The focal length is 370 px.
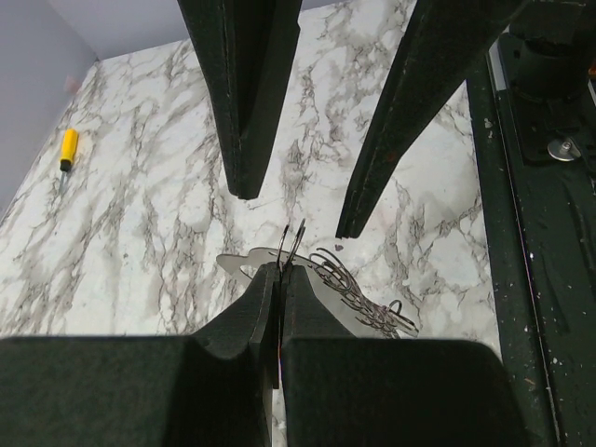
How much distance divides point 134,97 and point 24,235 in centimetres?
29.1

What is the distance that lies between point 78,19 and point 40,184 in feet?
1.186

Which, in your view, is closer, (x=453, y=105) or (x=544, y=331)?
(x=544, y=331)

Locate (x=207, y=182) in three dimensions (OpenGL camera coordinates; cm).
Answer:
(-12.4, 6.1, -48.4)

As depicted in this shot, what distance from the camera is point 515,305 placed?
1.000ft

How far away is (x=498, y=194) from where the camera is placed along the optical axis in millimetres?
358

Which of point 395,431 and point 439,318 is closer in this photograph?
point 395,431

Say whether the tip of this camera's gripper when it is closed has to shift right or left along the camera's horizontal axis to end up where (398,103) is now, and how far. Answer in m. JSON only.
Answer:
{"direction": "right", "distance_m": 0.029}

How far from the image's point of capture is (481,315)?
0.306m

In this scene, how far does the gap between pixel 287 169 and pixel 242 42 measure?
1.195ft

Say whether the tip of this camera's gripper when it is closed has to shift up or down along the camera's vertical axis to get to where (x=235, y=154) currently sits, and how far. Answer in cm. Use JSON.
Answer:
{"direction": "up", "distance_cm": 4.1}

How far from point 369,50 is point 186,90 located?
30.2 cm

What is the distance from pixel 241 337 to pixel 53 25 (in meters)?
0.880

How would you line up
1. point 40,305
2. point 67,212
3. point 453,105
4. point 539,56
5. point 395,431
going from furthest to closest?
1. point 67,212
2. point 40,305
3. point 453,105
4. point 539,56
5. point 395,431

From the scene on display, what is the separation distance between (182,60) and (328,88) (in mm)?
319

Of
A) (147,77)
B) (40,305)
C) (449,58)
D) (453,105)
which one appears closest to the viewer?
(449,58)

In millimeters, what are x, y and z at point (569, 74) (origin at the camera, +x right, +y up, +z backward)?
(258, 147, -346)

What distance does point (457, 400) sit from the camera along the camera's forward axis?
0.099 ft

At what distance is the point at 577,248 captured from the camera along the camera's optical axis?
310 mm

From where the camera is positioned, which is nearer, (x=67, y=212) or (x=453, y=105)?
(x=453, y=105)

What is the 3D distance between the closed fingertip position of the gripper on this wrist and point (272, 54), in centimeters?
8.2

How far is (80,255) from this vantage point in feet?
1.603

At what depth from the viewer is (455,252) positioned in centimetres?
33.9

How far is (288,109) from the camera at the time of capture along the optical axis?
50.6cm

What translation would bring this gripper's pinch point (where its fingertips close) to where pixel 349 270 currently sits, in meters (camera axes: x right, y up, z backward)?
(0.055, -0.023, -0.211)

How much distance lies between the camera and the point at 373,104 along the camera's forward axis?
0.461 m

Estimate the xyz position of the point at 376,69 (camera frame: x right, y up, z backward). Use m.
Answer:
(0.102, 0.215, -0.492)
